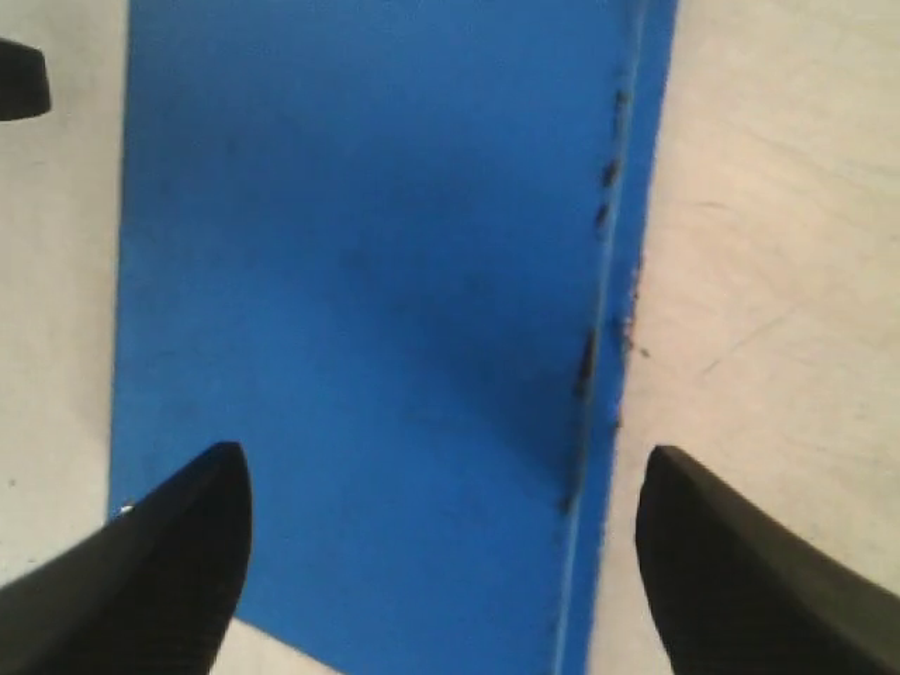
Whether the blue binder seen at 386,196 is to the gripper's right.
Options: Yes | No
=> No
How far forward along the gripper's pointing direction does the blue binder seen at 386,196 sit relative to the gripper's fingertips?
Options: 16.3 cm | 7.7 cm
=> 7.7 cm
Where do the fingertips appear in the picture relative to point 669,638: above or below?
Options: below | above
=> above
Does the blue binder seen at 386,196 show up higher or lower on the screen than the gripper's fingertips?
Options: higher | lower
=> higher
